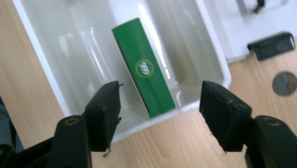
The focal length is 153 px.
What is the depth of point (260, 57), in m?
0.248
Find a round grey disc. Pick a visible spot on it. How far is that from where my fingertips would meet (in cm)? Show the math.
Where the fingertips would meet: at (160, 92), depth ~ 11.2 cm
Round grey disc: at (285, 83), depth ~ 28.9 cm
Forward = object depth - fingertip depth = 28.9 - 11.2 = 17.7 cm
Right of the fingertips ~ 25.4 cm
Down from the fingertips ~ -0.7 cm
Straight-line distance = sqrt(forward**2 + right**2 + down**2) = sqrt(17.7**2 + 25.4**2 + (-0.7)**2) = 31.0 cm
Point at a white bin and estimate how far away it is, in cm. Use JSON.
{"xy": [84, 52], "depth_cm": 27.7}
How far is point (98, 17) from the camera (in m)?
0.276
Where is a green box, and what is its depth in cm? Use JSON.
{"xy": [145, 66], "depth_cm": 13.9}
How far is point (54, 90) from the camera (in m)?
0.159
